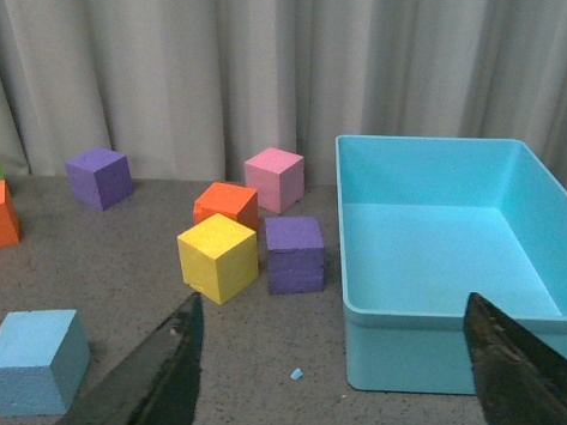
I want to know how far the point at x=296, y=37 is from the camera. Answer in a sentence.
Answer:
The distance from the camera to the point at x=296, y=37 comes out to 0.64 m.
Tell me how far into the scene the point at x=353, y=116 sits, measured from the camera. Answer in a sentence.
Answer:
The range from the camera to the point at x=353, y=116 is 0.69 m.
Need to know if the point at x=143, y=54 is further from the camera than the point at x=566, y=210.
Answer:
Yes
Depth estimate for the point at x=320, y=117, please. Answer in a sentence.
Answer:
The point at x=320, y=117 has a depth from the camera of 0.71 m.
